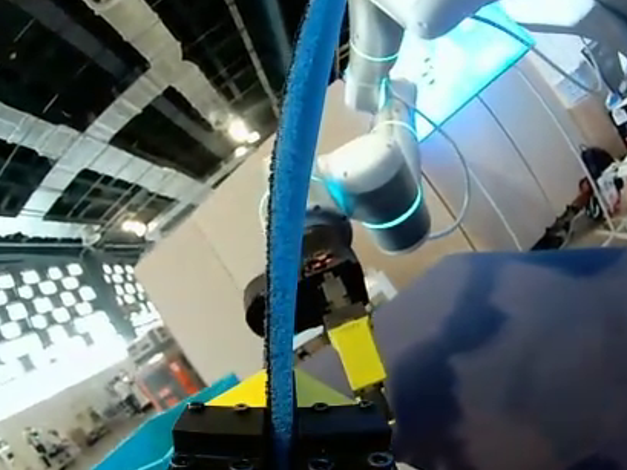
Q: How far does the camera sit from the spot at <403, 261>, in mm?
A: 2057
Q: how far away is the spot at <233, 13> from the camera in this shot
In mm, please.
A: 4639
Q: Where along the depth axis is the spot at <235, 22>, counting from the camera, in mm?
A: 4864
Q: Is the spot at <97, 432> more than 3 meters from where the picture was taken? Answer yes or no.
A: Yes
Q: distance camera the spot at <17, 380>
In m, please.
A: 3.904
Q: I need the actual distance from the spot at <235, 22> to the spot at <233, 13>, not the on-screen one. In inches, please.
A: 9.2
